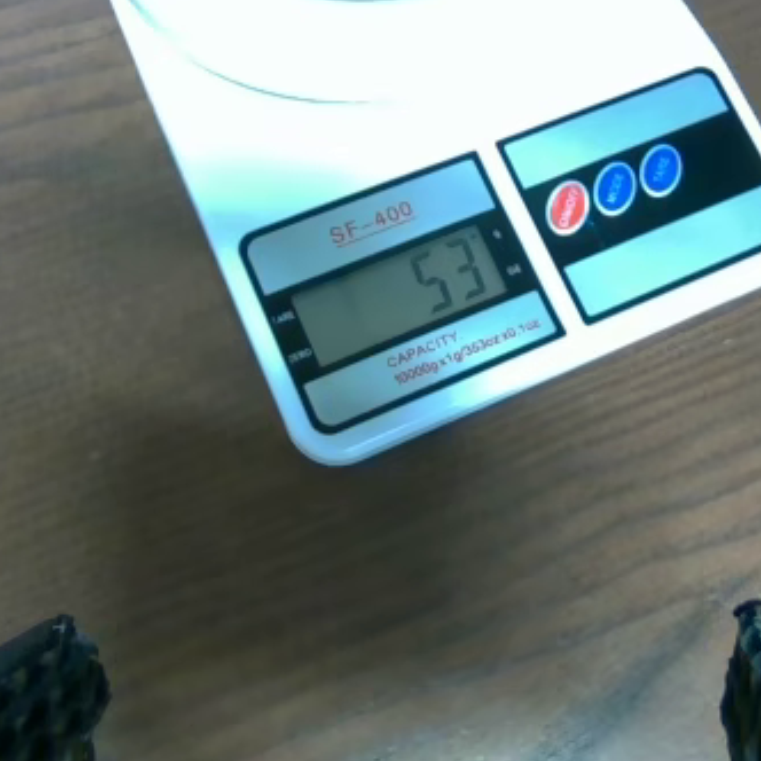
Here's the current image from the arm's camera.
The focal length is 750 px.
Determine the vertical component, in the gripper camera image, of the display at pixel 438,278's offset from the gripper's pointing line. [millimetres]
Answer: up 17 mm
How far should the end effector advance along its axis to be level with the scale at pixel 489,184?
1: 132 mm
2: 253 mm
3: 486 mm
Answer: 1
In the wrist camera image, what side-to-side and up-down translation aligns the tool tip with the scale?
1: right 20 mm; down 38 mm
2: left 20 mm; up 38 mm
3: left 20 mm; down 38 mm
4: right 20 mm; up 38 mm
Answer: 4
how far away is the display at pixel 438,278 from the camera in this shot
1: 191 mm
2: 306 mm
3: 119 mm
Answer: 1
